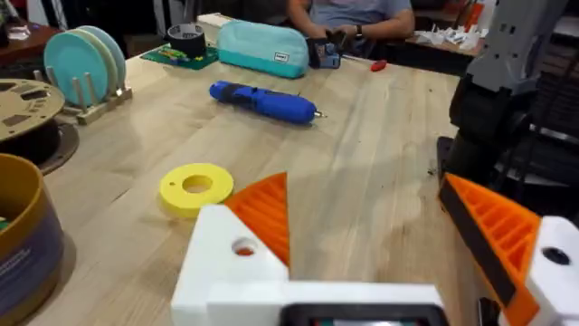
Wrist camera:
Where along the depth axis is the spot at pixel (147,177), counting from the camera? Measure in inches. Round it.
17
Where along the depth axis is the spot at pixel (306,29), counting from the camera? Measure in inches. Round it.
57
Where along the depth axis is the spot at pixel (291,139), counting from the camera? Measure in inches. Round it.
22
